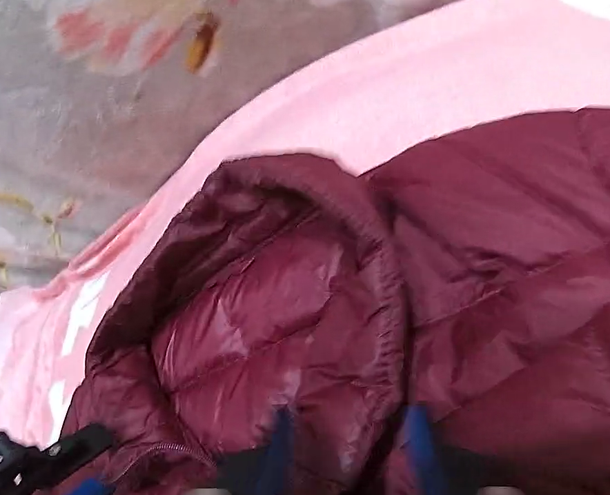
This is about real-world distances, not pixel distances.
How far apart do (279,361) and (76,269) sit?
428mm

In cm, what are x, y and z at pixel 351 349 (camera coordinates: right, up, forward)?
(1.5, -3.2, 13.3)

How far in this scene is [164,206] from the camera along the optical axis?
1.286 feet

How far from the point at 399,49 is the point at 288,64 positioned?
0.099 m

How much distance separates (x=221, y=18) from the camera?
0.286 m

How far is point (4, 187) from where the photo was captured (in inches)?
15.25

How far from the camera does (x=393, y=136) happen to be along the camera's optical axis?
0.720 ft

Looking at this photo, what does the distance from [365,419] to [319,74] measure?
10.60 inches

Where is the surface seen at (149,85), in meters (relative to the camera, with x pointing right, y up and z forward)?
(-0.131, 0.138, 0.323)

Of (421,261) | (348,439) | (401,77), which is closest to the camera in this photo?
(348,439)

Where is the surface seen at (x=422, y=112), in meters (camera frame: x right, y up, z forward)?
(0.061, 0.074, 0.218)

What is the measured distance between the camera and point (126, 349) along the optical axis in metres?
0.263

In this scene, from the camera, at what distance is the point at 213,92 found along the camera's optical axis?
1.134 ft

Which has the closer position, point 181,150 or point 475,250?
point 475,250

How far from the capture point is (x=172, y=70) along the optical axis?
316 millimetres

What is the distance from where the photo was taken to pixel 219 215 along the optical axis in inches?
8.71

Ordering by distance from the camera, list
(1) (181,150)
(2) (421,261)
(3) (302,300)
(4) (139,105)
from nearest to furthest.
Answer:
(2) (421,261) → (3) (302,300) → (4) (139,105) → (1) (181,150)

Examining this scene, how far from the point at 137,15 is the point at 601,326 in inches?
12.96

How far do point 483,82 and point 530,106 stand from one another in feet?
0.126

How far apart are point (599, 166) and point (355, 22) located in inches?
9.97

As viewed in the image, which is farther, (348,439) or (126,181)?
(126,181)

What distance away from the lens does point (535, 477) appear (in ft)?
0.266

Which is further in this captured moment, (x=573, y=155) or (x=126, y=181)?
(x=126, y=181)
